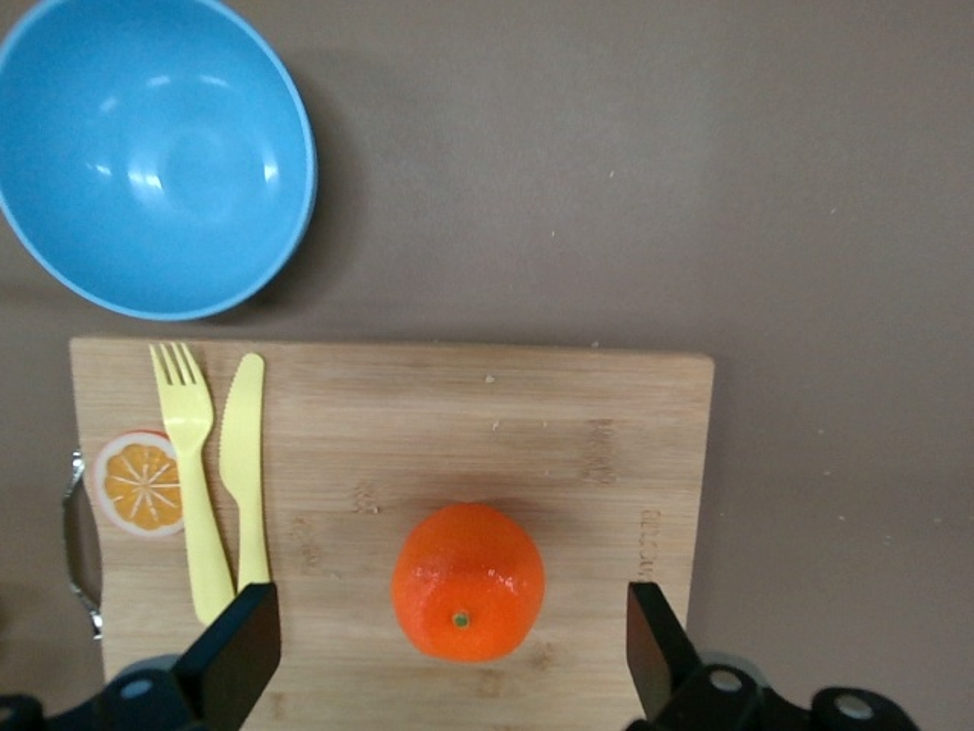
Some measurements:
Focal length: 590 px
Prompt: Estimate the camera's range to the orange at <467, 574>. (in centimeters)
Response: About 26.5 centimeters

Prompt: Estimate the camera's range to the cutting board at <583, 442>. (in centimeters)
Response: About 30.9 centimeters

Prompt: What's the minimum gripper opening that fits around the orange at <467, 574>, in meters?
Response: About 0.073 meters

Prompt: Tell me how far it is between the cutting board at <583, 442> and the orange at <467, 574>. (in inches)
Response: About 3.6 inches

